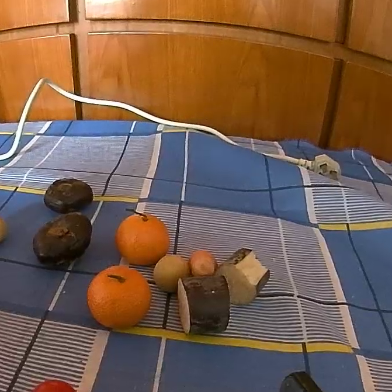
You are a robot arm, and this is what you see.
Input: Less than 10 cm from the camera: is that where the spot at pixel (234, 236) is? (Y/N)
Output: N.
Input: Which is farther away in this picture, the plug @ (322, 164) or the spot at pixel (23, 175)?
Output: The plug @ (322, 164).
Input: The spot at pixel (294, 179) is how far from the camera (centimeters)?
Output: 38.3 cm.
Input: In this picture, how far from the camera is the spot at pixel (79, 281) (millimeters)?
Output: 244 mm.
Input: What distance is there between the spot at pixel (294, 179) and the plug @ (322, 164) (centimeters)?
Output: 7.7 cm.
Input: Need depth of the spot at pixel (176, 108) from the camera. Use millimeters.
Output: 540 mm.
